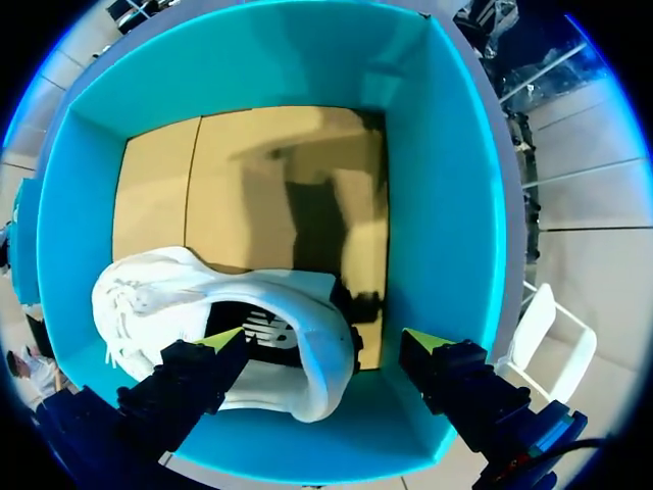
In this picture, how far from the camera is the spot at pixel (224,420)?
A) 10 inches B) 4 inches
B)
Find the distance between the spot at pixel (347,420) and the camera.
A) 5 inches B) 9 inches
A)
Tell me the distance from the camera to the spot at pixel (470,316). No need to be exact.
3 inches.
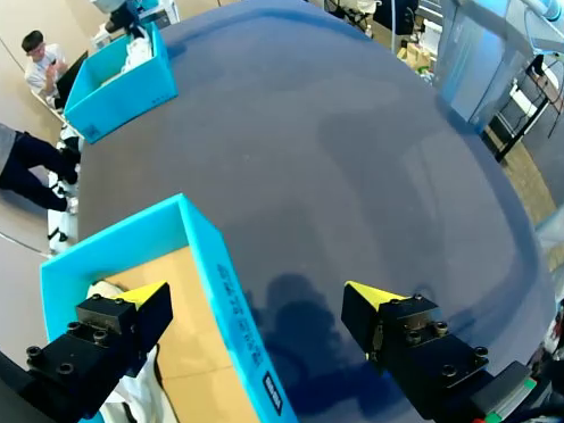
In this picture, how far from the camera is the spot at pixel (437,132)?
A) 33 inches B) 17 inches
B)
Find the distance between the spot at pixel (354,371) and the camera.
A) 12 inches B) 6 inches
A)
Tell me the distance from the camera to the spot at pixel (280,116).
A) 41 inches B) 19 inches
B)
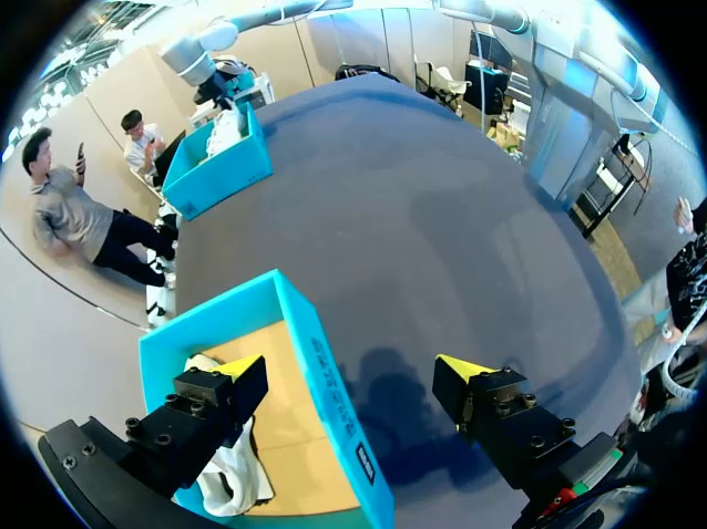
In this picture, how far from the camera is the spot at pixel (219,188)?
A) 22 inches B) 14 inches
A)
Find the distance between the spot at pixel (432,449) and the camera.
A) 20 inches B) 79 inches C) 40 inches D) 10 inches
D)
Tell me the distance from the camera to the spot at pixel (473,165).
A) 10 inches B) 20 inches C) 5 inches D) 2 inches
B)
